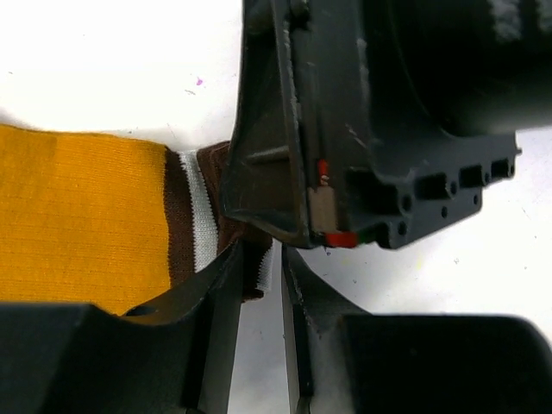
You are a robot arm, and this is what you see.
Tell me: the point at (102, 115) or the point at (408, 128), which is nearer the camera?
point at (408, 128)
How far is the point at (109, 149) to the point at (359, 286) in inches? Number only.
5.4
depth of the point at (359, 286)
[inches] Number only.
6.8
Is it the case that the point at (236, 178) lies farther from the camera than the point at (109, 149)?
Nope.
Determine the distance from the point at (311, 357) to the point at (198, 286). [inches] Number only.
2.0
Estimate depth: the point at (198, 286). [inches] Number only.
3.7
From this vantage point, how far off is the point at (311, 357) in inches? Number only.
1.9
